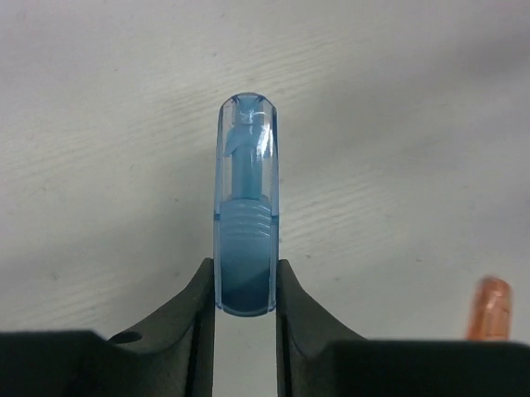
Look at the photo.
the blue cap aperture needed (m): 0.023
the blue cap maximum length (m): 0.080
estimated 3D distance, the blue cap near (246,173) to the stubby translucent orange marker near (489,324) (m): 0.210
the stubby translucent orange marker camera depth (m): 0.239
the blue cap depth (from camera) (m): 0.126
